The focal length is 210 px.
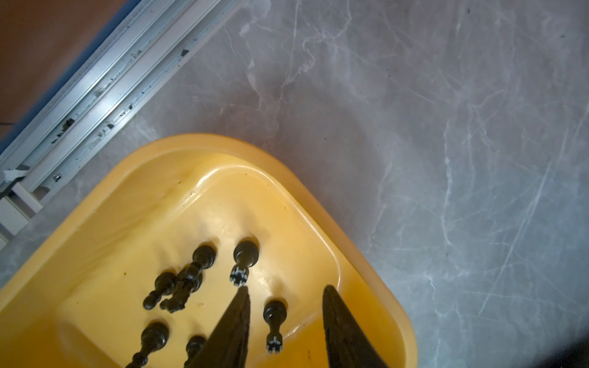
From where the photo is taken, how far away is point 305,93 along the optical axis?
5.28 inches

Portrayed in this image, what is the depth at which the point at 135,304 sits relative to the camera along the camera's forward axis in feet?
0.542

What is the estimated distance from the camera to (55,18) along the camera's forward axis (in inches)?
6.13

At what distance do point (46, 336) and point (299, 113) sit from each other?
24.6 centimetres

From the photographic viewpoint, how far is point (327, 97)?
0.442 feet

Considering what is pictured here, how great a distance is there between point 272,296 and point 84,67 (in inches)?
9.18

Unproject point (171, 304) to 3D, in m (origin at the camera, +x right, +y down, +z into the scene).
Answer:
(-0.072, 0.073, 0.129)

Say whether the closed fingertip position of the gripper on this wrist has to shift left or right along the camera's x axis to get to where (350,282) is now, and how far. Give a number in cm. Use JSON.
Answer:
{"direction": "right", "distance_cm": 4.7}

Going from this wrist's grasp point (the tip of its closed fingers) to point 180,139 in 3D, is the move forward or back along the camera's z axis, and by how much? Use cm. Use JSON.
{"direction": "back", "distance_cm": 2.0}

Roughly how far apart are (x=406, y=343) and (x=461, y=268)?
10.5 cm

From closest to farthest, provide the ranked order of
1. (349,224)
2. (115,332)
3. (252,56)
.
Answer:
(252,56) < (349,224) < (115,332)

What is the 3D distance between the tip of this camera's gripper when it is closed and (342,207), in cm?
7.5

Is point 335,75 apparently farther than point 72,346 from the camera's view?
No

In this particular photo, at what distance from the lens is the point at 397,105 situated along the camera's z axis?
5.33 inches

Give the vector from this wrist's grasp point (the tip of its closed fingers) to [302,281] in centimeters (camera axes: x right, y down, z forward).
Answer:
(1.2, 2.1, 6.2)

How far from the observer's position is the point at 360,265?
0.083 meters

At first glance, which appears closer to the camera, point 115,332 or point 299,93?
point 299,93

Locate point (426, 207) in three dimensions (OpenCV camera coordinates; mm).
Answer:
(100, 18, 148)

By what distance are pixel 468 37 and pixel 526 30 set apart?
0.035 meters

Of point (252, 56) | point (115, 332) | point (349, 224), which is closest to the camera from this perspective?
point (252, 56)

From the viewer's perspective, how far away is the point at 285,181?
7.6 cm

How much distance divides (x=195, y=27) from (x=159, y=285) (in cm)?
17.1

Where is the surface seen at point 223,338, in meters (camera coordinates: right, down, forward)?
(-0.020, 0.047, 0.065)

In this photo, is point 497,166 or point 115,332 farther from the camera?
point 115,332

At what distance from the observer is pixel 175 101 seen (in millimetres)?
136

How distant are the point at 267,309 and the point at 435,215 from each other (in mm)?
140

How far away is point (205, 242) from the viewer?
0.152 metres
